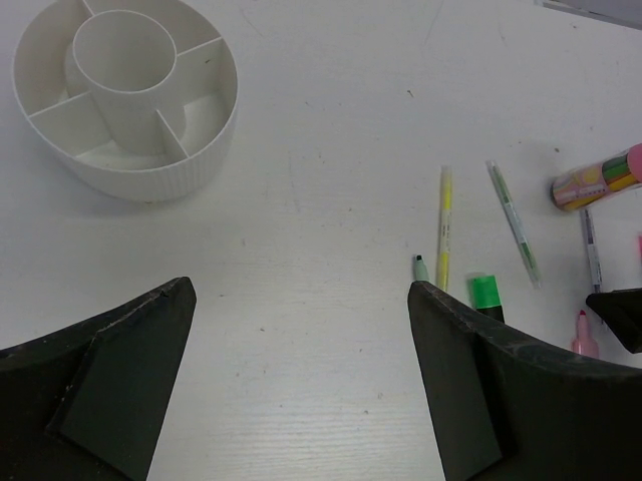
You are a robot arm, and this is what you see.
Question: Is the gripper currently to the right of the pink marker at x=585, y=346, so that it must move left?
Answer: no

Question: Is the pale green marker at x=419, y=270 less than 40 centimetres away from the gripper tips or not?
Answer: yes

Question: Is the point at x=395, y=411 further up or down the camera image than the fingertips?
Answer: down

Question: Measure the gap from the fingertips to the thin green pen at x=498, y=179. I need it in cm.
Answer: 38.4 centimetres

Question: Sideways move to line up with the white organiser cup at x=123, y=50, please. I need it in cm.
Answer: left: 12.8 centimetres

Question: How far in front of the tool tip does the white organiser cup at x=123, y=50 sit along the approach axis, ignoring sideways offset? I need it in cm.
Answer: 19.3 centimetres

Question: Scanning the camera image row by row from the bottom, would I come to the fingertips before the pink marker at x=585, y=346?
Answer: no

